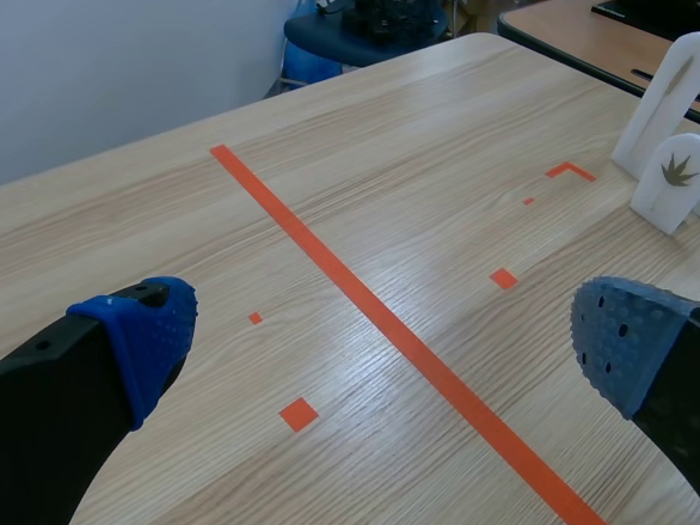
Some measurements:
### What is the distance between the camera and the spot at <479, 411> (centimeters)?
approximately 32.8 cm

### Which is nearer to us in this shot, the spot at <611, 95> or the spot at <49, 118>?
the spot at <611, 95>

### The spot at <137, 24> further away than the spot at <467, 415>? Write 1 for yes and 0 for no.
1

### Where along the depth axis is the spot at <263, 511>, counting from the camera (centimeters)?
approximately 27.8 cm

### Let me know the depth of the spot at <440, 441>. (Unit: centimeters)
approximately 31.2 cm

